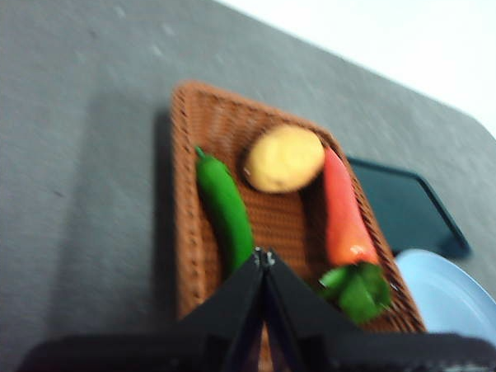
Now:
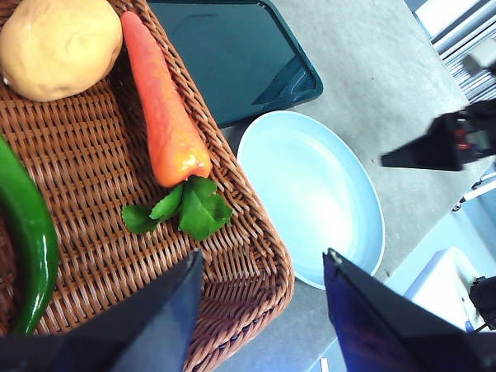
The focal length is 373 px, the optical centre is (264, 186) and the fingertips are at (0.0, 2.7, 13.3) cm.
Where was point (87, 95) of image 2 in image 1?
[287, 198]
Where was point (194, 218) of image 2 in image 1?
[355, 298]
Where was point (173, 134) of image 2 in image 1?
[350, 226]
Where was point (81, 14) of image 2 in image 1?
[305, 141]
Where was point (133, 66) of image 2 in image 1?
[325, 180]
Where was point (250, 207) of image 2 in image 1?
[407, 306]
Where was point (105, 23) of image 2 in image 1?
[316, 150]
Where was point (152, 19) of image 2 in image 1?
[343, 158]
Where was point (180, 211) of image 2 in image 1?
[344, 290]
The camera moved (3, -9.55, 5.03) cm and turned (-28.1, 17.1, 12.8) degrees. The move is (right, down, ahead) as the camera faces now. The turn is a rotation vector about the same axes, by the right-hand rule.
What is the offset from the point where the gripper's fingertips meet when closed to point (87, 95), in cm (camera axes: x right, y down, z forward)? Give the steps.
Same point in image 1: (287, 198)
Lens distortion: small
With the camera's turn undone = (287, 198) rotated by (28.1, -17.1, -12.8) degrees = (148, 7)
Shift in y = 7 - 95 = -88 px
Pixels from centre = 7 - 186 = -179 px
Depth = (focal length × move down - pixels from centre × move ahead) / shift = (373 × (-9.55) - (-179) × 5.03) / (-88) = (-3562.15 - (-900.37)) / (-88) = -2661.78 / (-88) = 30.2 cm
Right of the camera = (x - centre x) × depth / focal length = (87 - 264) × 30.2 / 373 = -14.3 cm
Down from the camera = (y - centre y) × depth / focal length = (95 - 186) × 30.2 / 373 = -7.4 cm
Offset = (right, down, depth) - fingertips = (-14.3, -7.4, 30.2) - (0.0, 2.7, 13.3) = (-14.3, -10.1, 16.9) cm
Between the fingers? no
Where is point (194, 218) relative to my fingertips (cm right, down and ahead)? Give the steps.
Same point in image 1: (355, 298)
Lens distortion: small
With the camera's turn undone = (355, 298) rotated by (28.1, -17.1, -12.8) degrees = (241, 101)
Shift in y = 101 - 218 = -117 px
Pixels from centre = 101 - 186 = -85 px
Depth = (focal length × move down - pixels from centre × move ahead) / shift = (373 × (-9.55) - (-85) × 5.03) / (-117) = (-3562.15 - (-427.55)) / (-117) = -3134.6 / (-117) = 26.8 cm
Right of the camera = (x - centre x) × depth / focal length = (194 - 264) × 26.8 / 373 = -5.0 cm
Down from the camera = (y - centre y) × depth / focal length = (218 - 186) × 26.8 / 373 = 2.3 cm
Offset = (right, down, depth) - fingertips = (-5.0, 2.3, 26.8) - (0.0, 2.7, 13.3) = (-5.0, -0.4, 13.5) cm
Between the fingers? no
